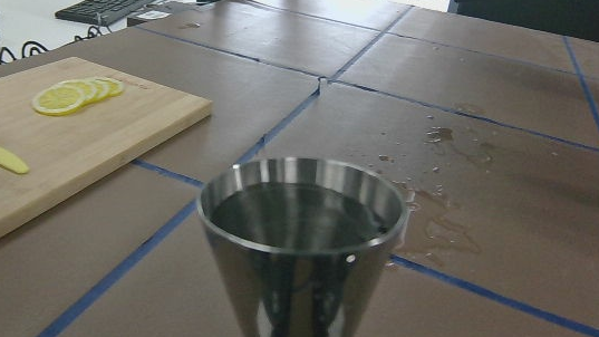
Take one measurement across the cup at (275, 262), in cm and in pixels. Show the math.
Real span ~ 5.2 cm
Opposite edges: (216, 262), (385, 262)
Span in the image = 385 - 216 = 169 px
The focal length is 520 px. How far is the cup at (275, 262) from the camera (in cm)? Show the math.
Distance = focal length * real span / span in the image = 520 * 5.2 / 169 = 16.0 cm
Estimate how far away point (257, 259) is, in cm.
15.1
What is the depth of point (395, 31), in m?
1.19
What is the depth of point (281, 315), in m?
0.15
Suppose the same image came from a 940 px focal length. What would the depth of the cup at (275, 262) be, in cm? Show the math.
Distance = focal length * real span / span in the image = 940 * 5.2 / 169 = 28.9 cm
